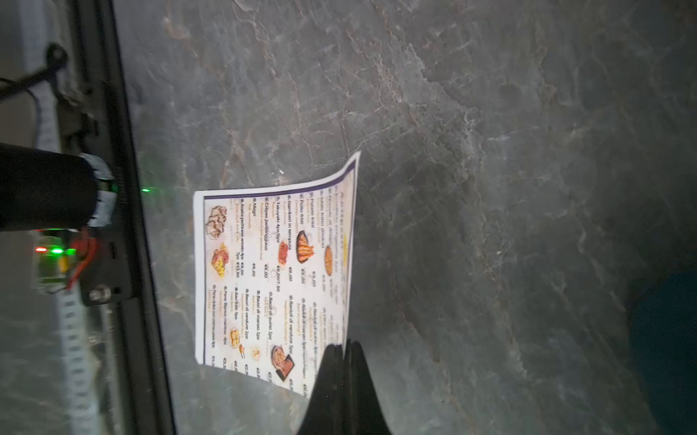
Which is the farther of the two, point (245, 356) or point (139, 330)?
point (139, 330)

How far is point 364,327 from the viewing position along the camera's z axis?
17.8 centimetres

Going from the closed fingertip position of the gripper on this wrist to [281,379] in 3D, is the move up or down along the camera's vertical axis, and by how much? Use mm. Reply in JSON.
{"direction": "down", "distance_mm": 69}

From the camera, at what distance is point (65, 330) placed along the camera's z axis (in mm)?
255

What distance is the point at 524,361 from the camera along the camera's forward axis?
15.2cm

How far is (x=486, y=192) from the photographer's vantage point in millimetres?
157

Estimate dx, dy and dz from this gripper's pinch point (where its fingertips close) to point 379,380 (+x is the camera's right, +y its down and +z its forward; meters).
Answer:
(0.027, 0.060, 0.080)

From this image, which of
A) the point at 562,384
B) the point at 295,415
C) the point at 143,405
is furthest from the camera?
the point at 143,405

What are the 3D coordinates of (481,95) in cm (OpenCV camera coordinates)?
(9.1, -7.3, 15.8)

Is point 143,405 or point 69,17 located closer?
point 143,405

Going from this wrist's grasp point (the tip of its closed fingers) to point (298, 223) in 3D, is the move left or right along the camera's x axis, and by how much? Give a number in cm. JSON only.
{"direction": "left", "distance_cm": 3.4}

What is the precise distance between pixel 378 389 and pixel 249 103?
0.230 meters

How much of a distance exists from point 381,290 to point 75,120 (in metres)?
0.316

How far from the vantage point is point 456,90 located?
162mm

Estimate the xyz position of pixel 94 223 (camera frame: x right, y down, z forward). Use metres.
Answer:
(-0.223, 0.005, 0.220)

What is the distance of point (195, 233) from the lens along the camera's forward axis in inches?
8.49

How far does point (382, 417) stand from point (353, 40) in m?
0.207

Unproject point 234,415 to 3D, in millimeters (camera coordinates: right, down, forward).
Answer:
(-90, 157, 206)

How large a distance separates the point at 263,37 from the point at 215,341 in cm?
24.1

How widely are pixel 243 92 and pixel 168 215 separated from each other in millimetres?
124

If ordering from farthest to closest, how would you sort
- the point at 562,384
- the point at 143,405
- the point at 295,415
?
the point at 143,405 > the point at 295,415 > the point at 562,384

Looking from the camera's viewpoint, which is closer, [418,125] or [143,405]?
[418,125]

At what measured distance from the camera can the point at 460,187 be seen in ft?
0.530

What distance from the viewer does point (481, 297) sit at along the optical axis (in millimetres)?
158

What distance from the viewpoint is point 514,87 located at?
6.04 inches

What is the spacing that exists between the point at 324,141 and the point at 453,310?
5.67 inches

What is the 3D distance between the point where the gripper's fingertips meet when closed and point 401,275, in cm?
8.7
